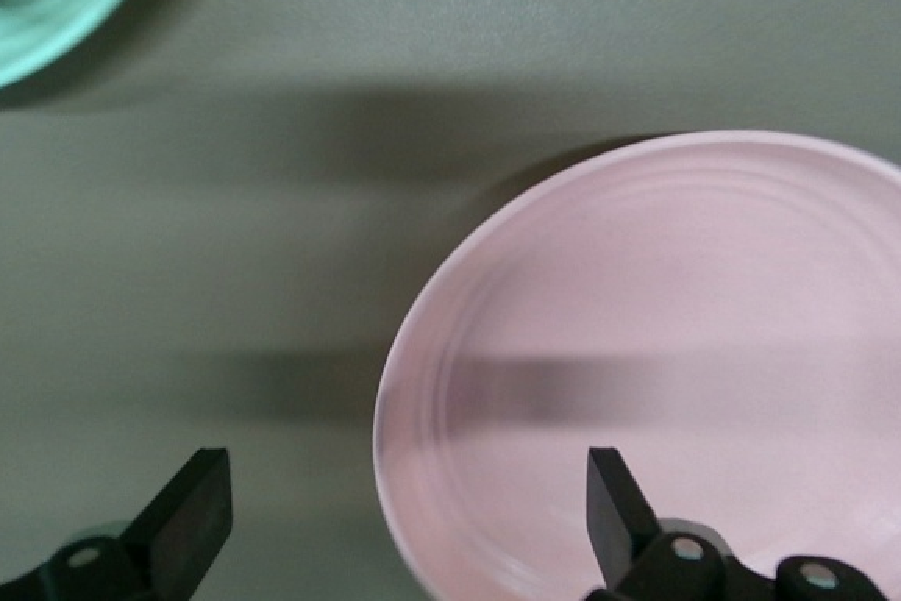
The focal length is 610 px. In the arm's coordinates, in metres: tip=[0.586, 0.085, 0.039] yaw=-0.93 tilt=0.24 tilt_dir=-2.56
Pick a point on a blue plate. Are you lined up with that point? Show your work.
Blue plate: at (0, 38)
Spot straight below the gripper: (417, 390)
Offset right in the picture ≈ -0.108 m
Offset up in the picture ≈ 0.112 m
Picture right, in the arm's axes = (cos(yaw), sin(yaw)) = (cos(-0.93), sin(-0.93)) = (0.598, -0.802)
Picture up, in the arm's axes = (-sin(yaw), cos(yaw)) = (0.802, 0.598)
Move = offset right × picture right + offset up × picture up = -0.108 × (0.598, -0.802) + 0.112 × (0.802, 0.598) = (0.025, 0.154) m
Target = tip + move = (0.586, 0.085) + (0.025, 0.154) = (0.611, 0.239) m
Length of the move = √(0.025² + 0.154²) = 0.156 m
Lined up (within 0.02 m)? 0.156 ≥ 0.02, so no
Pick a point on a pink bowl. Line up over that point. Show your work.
Pink bowl: at (712, 305)
Spot straight below the gripper: (417, 390)
Offset right in the picture ≈ 0.095 m
Offset up in the picture ≈ 0.025 m
Picture right, in the arm's axes = (cos(yaw), sin(yaw)) = (cos(-0.93), sin(-0.93)) = (0.598, -0.802)
Picture up, in the arm's axes = (-sin(yaw), cos(yaw)) = (0.802, 0.598)
Move = offset right × picture right + offset up × picture up = 0.095 × (0.598, -0.802) + 0.025 × (0.802, 0.598) = (0.077, -0.061) m
Target = tip + move = (0.586, 0.085) + (0.077, -0.061) = (0.663, 0.024) m
Length of the move = √(0.077² + (-0.061)²) = 0.098 m
Lined up before moving (within 0.02 m)? 0.098 ≥ 0.02, so no
